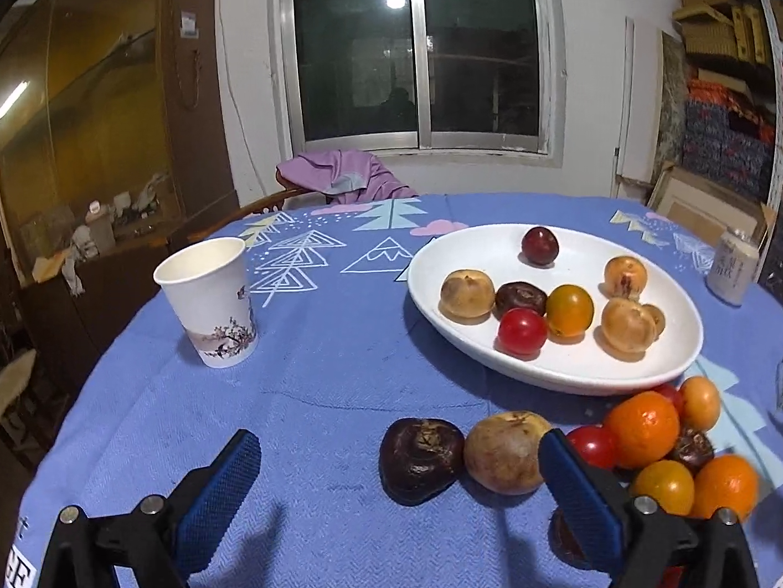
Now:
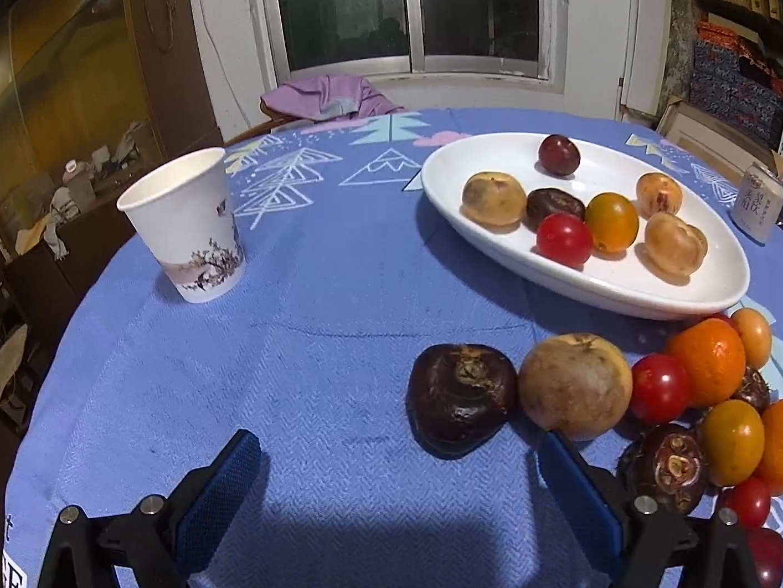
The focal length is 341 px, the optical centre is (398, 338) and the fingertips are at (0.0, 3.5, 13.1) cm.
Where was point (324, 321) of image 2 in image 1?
[319, 393]
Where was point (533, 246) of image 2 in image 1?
[495, 337]
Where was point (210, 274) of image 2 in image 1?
[229, 345]
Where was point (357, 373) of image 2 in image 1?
[342, 437]
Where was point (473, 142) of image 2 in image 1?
[460, 236]
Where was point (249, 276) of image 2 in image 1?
[260, 351]
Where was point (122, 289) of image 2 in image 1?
[147, 344]
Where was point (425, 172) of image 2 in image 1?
[412, 268]
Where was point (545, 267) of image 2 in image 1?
[494, 358]
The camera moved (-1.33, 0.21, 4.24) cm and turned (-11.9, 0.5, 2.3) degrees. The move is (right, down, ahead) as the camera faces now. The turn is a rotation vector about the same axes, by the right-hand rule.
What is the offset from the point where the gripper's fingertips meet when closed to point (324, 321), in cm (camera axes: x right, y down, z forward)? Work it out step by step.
In image 1: (319, 393)
Lens distortion: small
Without the rotation = (319, 393) rotated by (11.9, -0.5, -2.3) degrees = (318, 325)
Parallax in x = 318 - 324 = -6 px, too small to triangulate
Depth ~ 17.5 cm
Right of the camera = (x - centre x) * depth / focal length = (324 - 398) * 17.5 / 341 = -3.8 cm
Down from the camera = (y - centre y) * depth / focal length = (321 - 338) * 17.5 / 341 = -0.9 cm
From the fingertips = (right, down, depth) - fingertips = (-3.8, -0.9, 17.5) - (0.0, 3.5, 13.1) = (-3.8, -4.4, 4.4) cm
Between the fingers? no
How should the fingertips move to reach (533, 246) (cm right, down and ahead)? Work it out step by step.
In image 1: (495, 337)
Lens distortion: too large to triangulate
Depth ~ 19.2 cm
Right of the camera ~ 8.3 cm
Down from the camera ~ -5.6 cm
From the fingertips = (right, down, depth) - fingertips = (8.3, -5.6, 19.2) - (0.0, 3.5, 13.1) = (8.3, -9.1, 6.1) cm
Between the fingers? no
